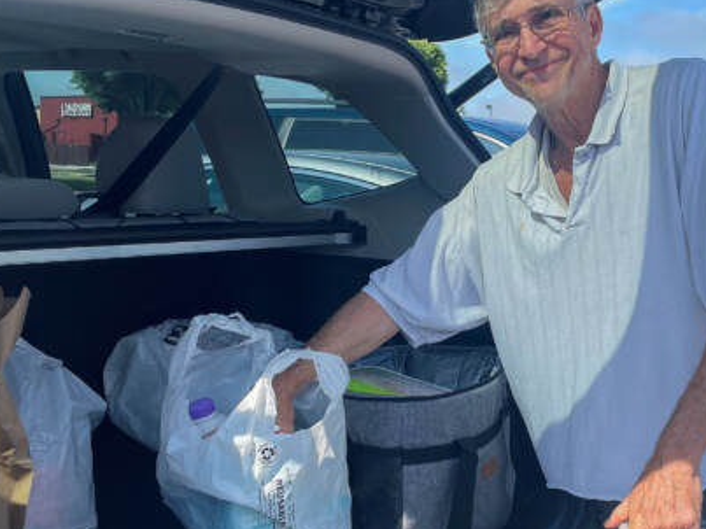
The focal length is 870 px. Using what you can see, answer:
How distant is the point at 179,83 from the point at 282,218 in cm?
61

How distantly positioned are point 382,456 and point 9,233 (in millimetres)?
1219

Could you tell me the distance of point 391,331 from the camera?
206cm

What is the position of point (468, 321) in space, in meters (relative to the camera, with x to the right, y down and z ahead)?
(0.27, 0.13, 2.03)

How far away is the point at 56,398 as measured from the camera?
230 cm

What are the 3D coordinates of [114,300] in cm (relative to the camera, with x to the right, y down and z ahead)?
(-79, 12, 305)

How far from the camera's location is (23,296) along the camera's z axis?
2003mm

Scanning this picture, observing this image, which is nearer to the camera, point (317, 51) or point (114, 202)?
point (317, 51)

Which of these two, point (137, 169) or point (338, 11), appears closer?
point (338, 11)

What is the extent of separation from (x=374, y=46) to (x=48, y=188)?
109 centimetres

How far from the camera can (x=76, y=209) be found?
2.90m

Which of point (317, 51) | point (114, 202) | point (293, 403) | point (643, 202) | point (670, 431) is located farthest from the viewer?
point (114, 202)

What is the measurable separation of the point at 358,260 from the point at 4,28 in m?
1.33

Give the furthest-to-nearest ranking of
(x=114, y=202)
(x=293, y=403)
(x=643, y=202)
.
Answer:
(x=114, y=202), (x=293, y=403), (x=643, y=202)

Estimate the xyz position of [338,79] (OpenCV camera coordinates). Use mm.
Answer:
(-40, -609, 2910)

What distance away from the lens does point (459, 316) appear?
6.63ft

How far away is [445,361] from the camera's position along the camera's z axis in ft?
8.23

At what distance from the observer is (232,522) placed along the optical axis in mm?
1809

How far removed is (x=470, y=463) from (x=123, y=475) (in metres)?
1.32

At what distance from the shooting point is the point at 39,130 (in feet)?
12.0

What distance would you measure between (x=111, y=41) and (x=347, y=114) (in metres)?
0.89

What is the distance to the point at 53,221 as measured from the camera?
2.63 meters

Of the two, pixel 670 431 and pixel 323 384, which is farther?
pixel 323 384
